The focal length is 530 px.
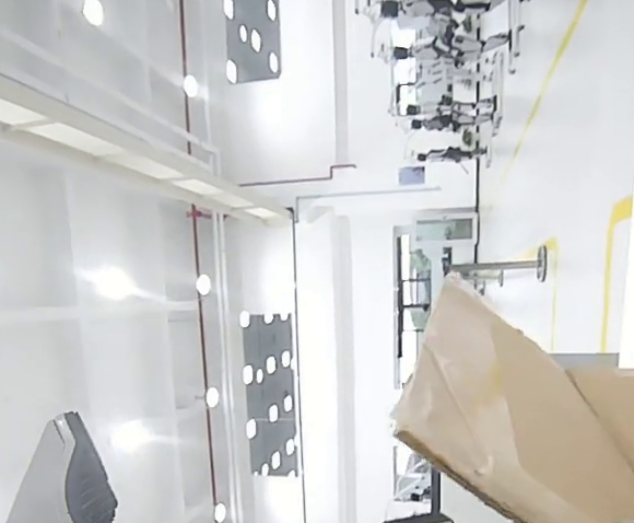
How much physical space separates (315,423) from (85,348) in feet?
9.051

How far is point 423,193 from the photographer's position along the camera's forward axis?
237.17 inches

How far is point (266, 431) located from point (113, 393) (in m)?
2.110

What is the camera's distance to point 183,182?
589.7 cm

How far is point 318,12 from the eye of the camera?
651.6cm

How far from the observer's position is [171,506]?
18.646 ft

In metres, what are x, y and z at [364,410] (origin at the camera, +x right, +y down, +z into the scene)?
(0.592, 1.825, 6.156)

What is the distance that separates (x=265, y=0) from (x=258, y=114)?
50.77 inches

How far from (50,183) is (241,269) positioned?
241.5cm

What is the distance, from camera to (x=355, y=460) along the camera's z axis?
243.67 inches

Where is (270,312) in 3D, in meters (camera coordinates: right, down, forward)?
(-0.538, 0.703, 6.669)

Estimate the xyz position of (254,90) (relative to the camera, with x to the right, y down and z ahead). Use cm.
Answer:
(-71.4, -197.1, 683.3)

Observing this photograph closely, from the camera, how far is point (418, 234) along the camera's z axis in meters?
5.905

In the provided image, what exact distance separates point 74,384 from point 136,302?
1.083m

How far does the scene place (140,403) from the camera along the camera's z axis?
5.647m

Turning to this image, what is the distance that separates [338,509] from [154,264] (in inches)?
143.81

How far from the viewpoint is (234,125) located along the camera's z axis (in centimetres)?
693.0

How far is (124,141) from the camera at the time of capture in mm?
5102
